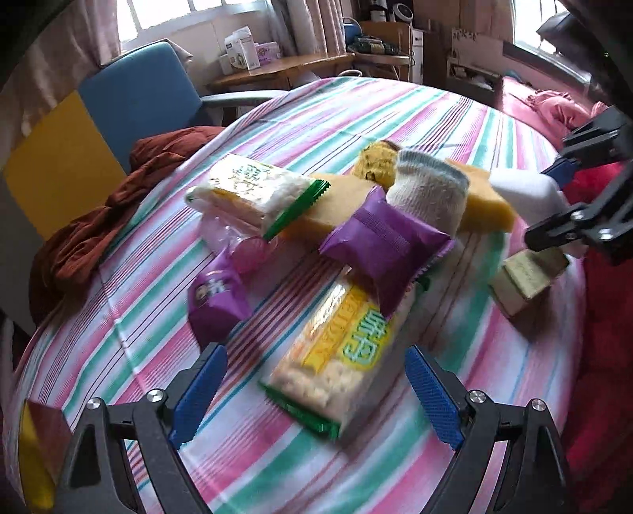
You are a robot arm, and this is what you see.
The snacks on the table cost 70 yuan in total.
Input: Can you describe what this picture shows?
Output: A round table with a striped cloth holds wrapped snacks, rolled socks and some blocks, with black gripper jaws at the edges and a room with a chair and desk behind.
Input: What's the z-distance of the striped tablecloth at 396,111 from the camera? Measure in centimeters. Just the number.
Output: 33.1
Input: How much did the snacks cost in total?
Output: They cost 70 yuan in total.
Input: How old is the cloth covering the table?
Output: I can't tell its age from the photo.
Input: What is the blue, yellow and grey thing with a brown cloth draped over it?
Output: It is a chair.
